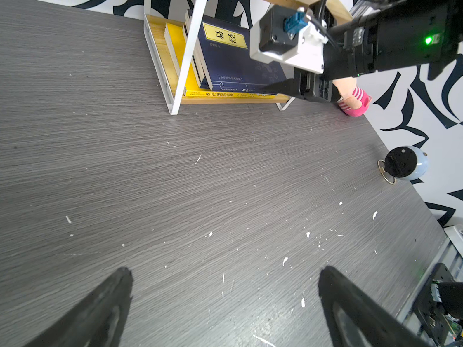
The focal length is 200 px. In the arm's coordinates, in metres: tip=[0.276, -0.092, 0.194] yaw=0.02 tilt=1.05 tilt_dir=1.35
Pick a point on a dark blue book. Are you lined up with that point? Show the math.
Dark blue book: at (235, 73)
Spot straight below the gripper: (166, 288)
Error right in the image ~ 0.066 m
Error up in the image ~ 0.309 m
Image right, in the arm's axes = (cos(yaw), sin(yaw)) = (cos(0.02), sin(0.02)) = (1.000, 0.020)
Image up, in the arm's axes = (-sin(yaw), cos(yaw)) = (-0.020, 1.000)
Move = error right * image right + error up * image up = 0.066 * (1.000, 0.020) + 0.309 * (-0.020, 1.000) = (0.060, 0.310) m
Target = tip + move = (0.276, -0.092) + (0.060, 0.310) = (0.336, 0.218) m
Distance to move = sqrt(0.060**2 + 0.310**2) = 0.316 m
Lined up (within 0.02 m)? 0.316 >= 0.02, so no
